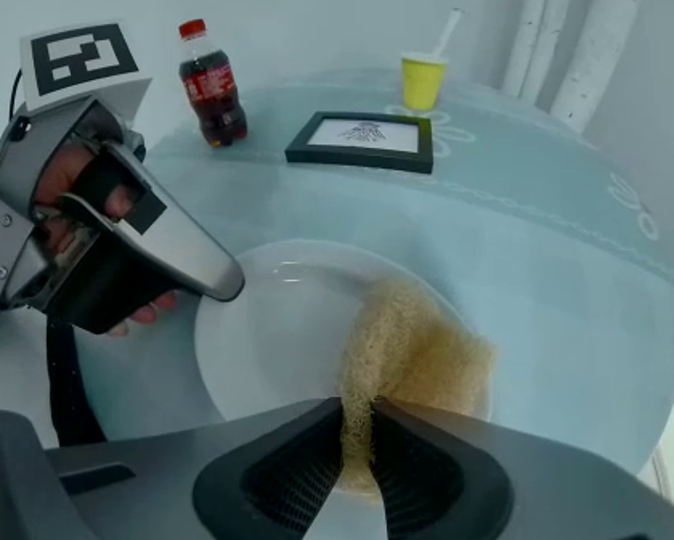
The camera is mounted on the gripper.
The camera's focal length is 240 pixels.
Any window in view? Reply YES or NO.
NO
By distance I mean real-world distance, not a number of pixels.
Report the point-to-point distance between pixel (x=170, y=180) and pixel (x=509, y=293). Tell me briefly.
Close to 374 mm.
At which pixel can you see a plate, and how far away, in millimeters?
(x=276, y=338), 140 mm
